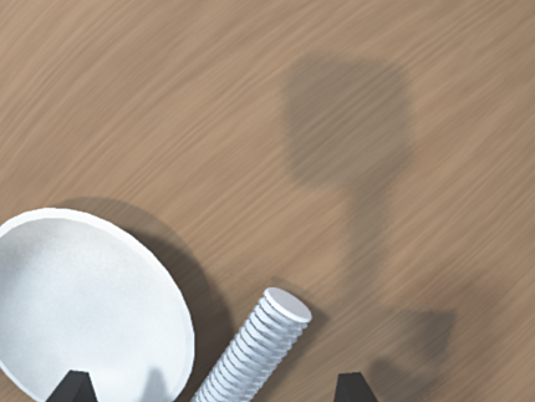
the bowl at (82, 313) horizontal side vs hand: left
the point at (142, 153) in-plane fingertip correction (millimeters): 26 to the left and 71 up
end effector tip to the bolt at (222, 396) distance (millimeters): 25
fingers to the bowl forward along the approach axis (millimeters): 37
